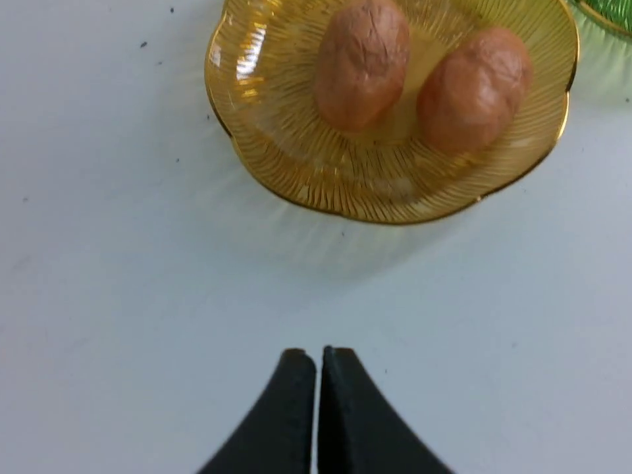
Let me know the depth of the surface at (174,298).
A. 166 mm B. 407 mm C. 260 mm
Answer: B. 407 mm
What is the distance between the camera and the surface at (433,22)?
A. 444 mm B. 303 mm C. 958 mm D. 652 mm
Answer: A. 444 mm
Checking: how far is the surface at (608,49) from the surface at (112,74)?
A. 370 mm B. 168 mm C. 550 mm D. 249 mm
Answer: A. 370 mm
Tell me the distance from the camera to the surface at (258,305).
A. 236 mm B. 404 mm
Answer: B. 404 mm
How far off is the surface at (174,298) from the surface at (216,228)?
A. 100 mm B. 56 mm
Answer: B. 56 mm
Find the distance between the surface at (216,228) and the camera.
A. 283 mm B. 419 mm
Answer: B. 419 mm
